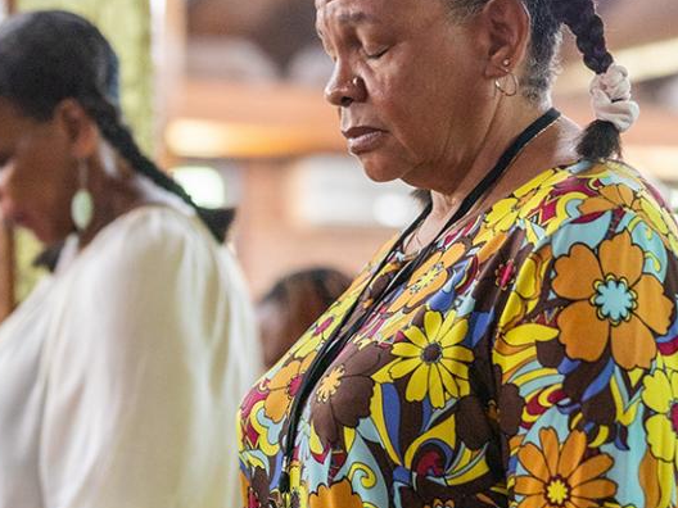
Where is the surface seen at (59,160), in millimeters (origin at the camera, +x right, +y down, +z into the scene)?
(-344, -115, 1837)

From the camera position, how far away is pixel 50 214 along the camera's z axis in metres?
1.83

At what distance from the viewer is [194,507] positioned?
1707 millimetres

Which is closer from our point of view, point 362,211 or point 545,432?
point 545,432

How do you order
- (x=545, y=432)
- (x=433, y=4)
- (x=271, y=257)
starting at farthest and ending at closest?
(x=271, y=257) → (x=433, y=4) → (x=545, y=432)

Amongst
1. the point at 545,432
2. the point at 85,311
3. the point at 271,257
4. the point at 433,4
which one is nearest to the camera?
the point at 545,432

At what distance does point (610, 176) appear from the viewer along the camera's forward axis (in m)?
1.10

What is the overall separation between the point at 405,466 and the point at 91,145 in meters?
0.90

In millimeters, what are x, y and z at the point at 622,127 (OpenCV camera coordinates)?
(217, -97, 1175)

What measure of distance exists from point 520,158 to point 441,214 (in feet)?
0.40

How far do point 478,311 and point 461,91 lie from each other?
212 millimetres

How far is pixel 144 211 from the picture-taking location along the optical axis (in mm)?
1814

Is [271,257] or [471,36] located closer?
[471,36]

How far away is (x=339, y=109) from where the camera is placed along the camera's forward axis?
4.12ft

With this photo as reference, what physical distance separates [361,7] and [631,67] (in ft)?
29.9

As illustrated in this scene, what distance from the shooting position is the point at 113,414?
1.67 meters

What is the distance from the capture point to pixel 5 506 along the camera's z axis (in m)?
1.75

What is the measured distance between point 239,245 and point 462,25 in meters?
8.11

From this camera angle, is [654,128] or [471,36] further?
[654,128]

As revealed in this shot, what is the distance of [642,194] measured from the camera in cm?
110

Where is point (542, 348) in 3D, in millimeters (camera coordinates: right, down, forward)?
(137, 64, 1022)

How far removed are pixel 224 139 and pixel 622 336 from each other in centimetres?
789

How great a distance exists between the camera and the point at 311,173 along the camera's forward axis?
9413 millimetres
